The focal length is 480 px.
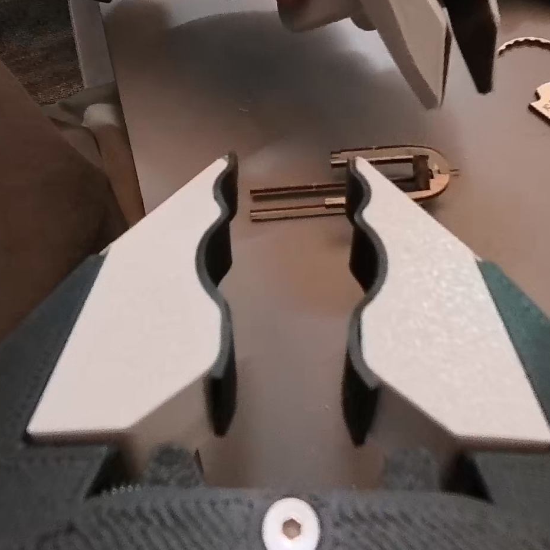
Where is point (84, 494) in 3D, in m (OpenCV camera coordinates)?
(-0.022, 0.025, 0.062)

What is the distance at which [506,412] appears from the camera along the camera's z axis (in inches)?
2.68

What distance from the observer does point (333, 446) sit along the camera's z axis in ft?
0.582

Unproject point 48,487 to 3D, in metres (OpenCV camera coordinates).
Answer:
(-0.027, 0.024, 0.063)

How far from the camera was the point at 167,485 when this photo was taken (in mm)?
62

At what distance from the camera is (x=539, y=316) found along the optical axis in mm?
81

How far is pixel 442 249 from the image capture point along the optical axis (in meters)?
0.094

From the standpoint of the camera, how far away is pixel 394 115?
21.6 centimetres

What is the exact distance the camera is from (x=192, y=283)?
0.290ft

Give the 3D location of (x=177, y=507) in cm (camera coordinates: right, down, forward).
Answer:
(-1.0, 2.4, 5.7)

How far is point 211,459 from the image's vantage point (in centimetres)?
18.2

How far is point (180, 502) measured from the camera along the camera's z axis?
5.7cm
